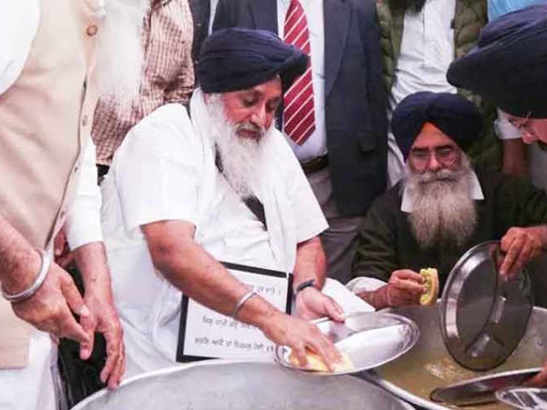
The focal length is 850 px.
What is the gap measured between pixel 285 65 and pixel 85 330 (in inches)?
38.1

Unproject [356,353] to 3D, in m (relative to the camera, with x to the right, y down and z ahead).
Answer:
(0.15, 0.27, 1.55)

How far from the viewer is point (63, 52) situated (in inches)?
43.9

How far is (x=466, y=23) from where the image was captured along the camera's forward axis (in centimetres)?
256

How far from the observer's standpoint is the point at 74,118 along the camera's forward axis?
46.1 inches

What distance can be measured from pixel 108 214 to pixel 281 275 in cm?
43

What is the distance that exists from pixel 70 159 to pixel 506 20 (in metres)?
0.76

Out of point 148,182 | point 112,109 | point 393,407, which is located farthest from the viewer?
point 112,109

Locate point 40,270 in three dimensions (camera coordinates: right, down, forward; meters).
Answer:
(-0.29, 0.08, 1.04)

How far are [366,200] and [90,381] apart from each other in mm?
1099

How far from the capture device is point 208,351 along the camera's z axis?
6.01ft

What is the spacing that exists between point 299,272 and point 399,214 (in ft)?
1.66

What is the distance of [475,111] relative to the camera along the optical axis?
2432mm

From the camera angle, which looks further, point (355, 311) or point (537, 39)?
point (355, 311)

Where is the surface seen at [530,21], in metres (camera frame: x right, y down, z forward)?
(0.42, -0.30, 1.40)

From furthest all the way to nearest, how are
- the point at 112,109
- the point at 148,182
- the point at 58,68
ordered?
the point at 112,109
the point at 148,182
the point at 58,68

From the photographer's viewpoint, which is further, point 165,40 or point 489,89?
point 165,40

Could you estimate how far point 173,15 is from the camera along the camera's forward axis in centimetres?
252

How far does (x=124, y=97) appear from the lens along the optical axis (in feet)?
7.38

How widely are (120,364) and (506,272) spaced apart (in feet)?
2.68

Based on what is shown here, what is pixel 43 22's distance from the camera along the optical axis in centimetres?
108

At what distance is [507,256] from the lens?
1.74 metres

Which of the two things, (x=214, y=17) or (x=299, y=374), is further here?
(x=214, y=17)
